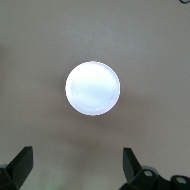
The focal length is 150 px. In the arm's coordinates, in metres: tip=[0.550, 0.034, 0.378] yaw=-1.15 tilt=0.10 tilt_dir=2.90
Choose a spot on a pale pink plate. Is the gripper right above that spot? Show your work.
Pale pink plate: at (92, 88)
Going straight down, the gripper lands at: (92, 91)
Gap right in the image ≈ 0.001 m
Gap up in the image ≈ 0.008 m
Image right, in the arm's axes = (cos(yaw), sin(yaw)) = (cos(-1.15), sin(-1.15)) = (0.408, -0.913)
Image up, in the arm's axes = (-sin(yaw), cos(yaw)) = (0.913, 0.408)
Move = gap right × image right + gap up × image up = 0.001 × (0.408, -0.913) + 0.008 × (0.913, 0.408) = (0.008, 0.002) m
New position = tip + move = (0.550, 0.034) + (0.008, 0.002) = (0.558, 0.036) m
Length of the move = √(0.008² + 0.002²) = 0.008 m
Lined up (within 0.02 m)? 0.008 < 0.02, so yes
